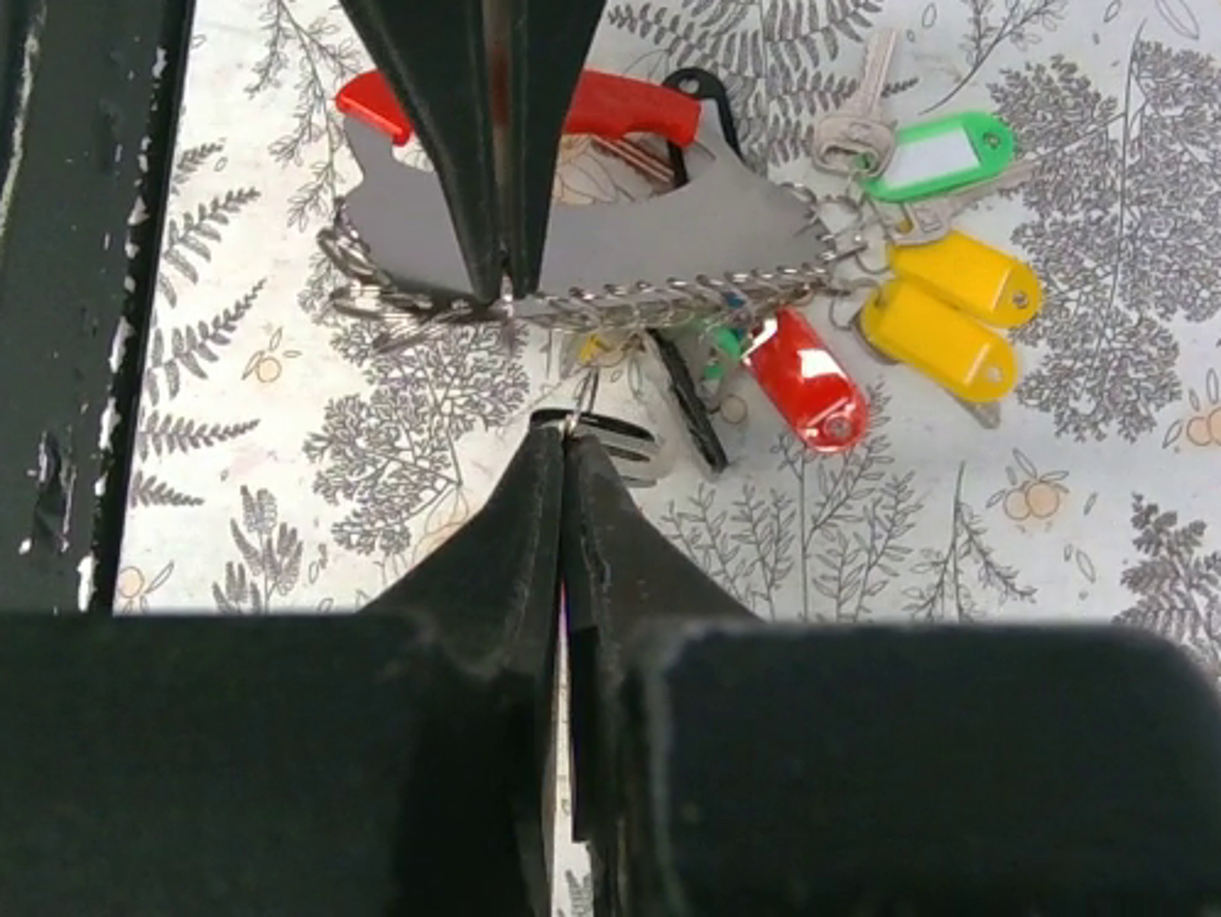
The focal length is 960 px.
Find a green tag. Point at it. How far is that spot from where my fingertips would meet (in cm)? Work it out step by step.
Where the fingertips would meet: pixel (565, 459), depth ~ 14.9 cm
Green tag: pixel (942, 153), depth ~ 29.4 cm
Forward = object depth - fingertip depth = 29.4 - 14.9 = 14.5 cm
Right of the fingertips ~ 11.5 cm
Down from the fingertips ~ -7.6 cm
Distance = sqrt(forward**2 + right**2 + down**2) = sqrt(14.5**2 + 11.5**2 + (-7.6)**2) = 20.0 cm
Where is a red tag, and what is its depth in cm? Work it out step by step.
Location: (802, 378)
Opposite edges: (765, 331), (852, 444)
Span in pixels = sqrt((852 - 765)**2 + (444 - 331)**2) = 143 px
Real span ~ 4.1 cm
Depth = focal length * real span / span in pixels = 960 * 4.1 / 143 = 27.5 cm
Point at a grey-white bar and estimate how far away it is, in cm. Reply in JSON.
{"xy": [623, 251], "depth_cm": 22.9}
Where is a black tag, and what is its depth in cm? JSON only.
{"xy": [680, 398], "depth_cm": 27.8}
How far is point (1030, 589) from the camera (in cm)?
27.3
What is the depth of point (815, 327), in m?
0.287
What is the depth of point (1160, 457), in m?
0.279
